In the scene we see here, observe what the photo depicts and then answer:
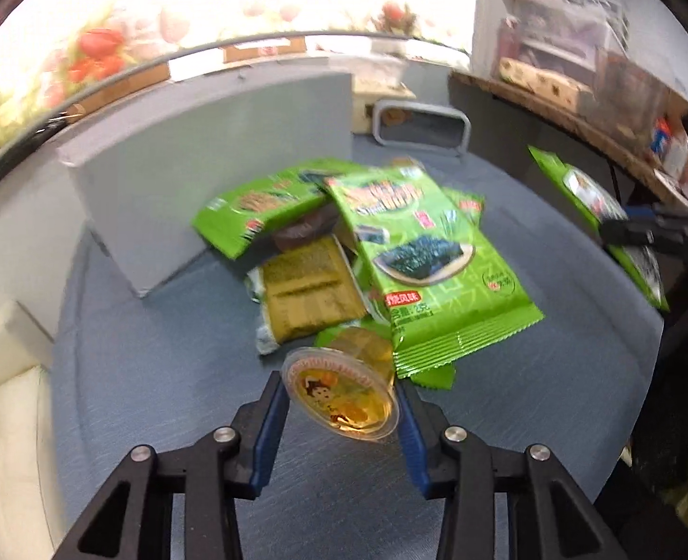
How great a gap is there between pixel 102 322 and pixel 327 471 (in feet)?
0.687

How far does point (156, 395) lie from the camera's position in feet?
0.479

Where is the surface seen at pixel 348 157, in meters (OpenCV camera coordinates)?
(0.007, -0.155, 0.347)

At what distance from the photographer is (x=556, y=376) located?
0.530ft

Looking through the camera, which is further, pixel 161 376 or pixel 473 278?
pixel 161 376

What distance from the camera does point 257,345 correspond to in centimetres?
17.5

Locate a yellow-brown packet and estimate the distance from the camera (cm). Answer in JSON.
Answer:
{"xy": [308, 293], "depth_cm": 18.1}

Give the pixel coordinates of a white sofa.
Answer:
(4,426)

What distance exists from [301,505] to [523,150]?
138.5cm

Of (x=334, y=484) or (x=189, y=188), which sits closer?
(x=334, y=484)

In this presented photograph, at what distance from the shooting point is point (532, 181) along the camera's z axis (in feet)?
3.662

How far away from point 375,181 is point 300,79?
13.9 centimetres

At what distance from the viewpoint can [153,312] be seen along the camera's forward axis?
0.189 meters

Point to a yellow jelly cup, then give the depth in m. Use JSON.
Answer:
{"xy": [346, 397], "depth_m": 0.100}

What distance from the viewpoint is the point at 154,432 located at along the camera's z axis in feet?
0.425

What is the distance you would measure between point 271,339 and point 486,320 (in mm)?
123

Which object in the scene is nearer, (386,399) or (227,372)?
(386,399)

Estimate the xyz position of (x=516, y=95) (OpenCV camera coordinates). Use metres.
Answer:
(0.385, -0.424, 0.476)

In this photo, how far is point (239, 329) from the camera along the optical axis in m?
0.183

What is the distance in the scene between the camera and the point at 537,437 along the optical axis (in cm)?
13.3
